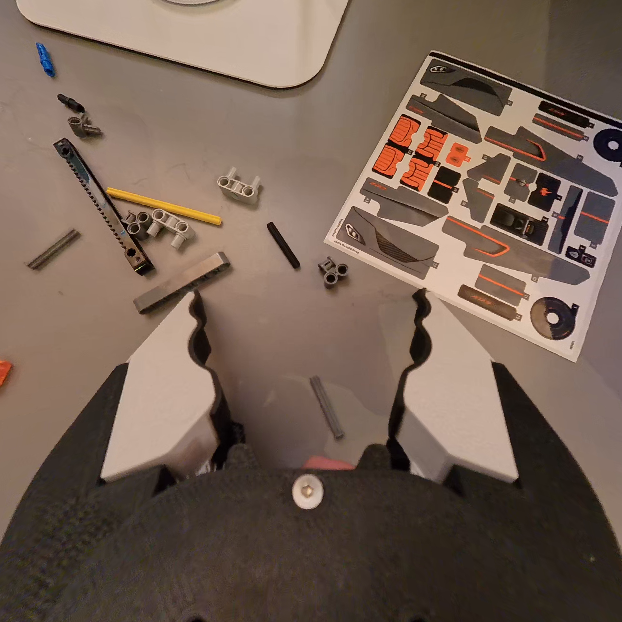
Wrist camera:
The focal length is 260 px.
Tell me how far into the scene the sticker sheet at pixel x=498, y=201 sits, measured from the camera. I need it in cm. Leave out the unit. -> 15.9
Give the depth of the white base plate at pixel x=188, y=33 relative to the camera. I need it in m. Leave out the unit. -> 0.180
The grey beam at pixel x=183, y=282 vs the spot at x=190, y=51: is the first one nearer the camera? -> yes
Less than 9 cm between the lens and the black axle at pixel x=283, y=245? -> no
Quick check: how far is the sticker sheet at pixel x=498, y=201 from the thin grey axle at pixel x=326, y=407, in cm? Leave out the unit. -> 15.9
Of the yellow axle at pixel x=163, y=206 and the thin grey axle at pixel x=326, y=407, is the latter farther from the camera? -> no
